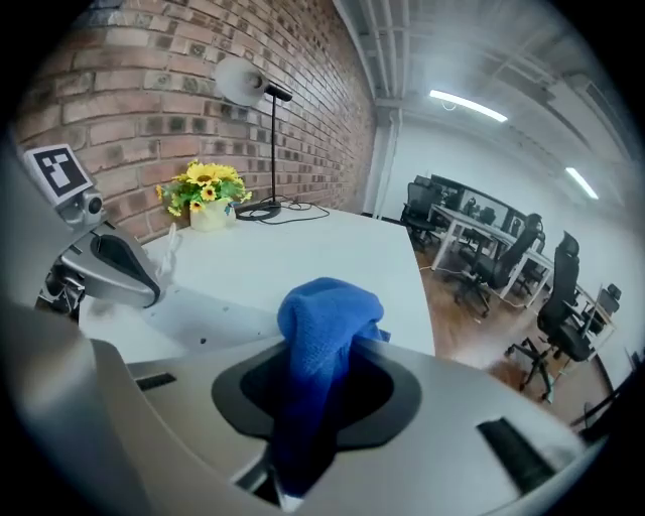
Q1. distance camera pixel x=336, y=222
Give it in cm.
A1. 50.7 cm

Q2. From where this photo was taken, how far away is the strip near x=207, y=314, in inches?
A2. 5.9 in

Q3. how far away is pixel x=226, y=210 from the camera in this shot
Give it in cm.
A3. 31.1 cm

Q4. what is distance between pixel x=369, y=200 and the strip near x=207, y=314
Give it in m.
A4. 3.790 m

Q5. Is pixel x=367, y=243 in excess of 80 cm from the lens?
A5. no

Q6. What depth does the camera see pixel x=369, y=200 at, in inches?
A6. 134.4 in

